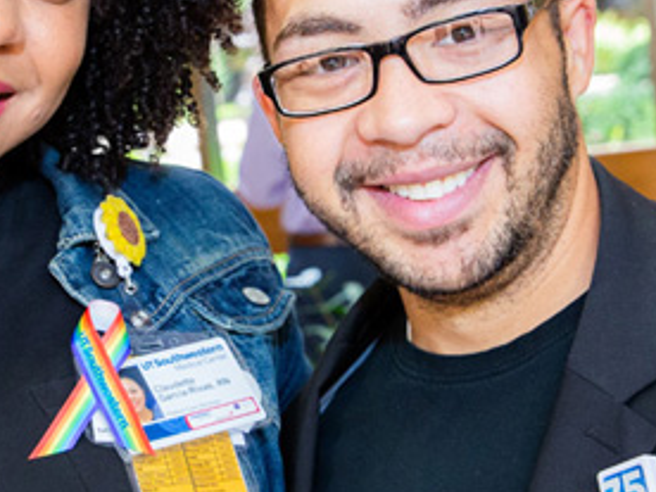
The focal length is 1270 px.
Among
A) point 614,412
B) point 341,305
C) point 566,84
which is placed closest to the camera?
point 614,412

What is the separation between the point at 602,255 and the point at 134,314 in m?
0.59

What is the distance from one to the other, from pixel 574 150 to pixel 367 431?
0.43 meters

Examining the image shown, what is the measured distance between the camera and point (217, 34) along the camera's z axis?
2.01 m

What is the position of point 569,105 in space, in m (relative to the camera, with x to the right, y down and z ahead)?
(0.29, -0.17, 1.57)

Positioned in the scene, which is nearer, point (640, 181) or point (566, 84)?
point (566, 84)

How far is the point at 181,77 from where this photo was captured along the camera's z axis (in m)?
1.98

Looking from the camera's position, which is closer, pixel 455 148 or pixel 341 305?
pixel 455 148

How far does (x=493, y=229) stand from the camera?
147 cm

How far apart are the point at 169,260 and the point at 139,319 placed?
0.38 ft

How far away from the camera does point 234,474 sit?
154cm

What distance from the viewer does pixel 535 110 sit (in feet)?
4.95

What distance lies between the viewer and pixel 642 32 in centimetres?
569

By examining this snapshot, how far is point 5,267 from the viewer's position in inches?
62.8

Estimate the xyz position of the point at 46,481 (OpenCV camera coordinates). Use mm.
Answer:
(-319, 267, 1409)

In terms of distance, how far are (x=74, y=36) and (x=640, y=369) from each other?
2.53ft

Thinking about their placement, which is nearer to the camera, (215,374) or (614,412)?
(614,412)

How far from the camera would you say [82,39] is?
1582mm

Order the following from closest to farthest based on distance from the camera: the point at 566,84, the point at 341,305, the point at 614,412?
the point at 614,412 < the point at 566,84 < the point at 341,305

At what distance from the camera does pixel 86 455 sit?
145cm

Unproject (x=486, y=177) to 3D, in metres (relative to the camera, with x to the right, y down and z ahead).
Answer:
(0.18, -0.08, 1.48)

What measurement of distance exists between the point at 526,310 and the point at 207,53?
0.75 meters

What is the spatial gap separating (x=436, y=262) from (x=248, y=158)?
2.98m
